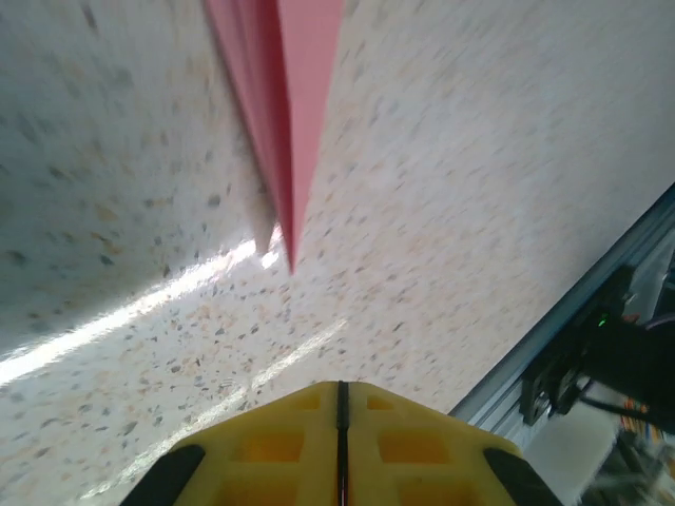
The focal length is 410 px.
Q: Guess how far the surface at (423, 120) is from the lens. Answer in meters.
A: 0.158 meters
Q: Is it the case that the surface at (552, 421) lies farther from the camera than the surface at (62, 316)?
A: yes
Q: How much further from the camera does the surface at (312, 102) appear to be than the surface at (93, 168) in meters?
A: 0.031 meters
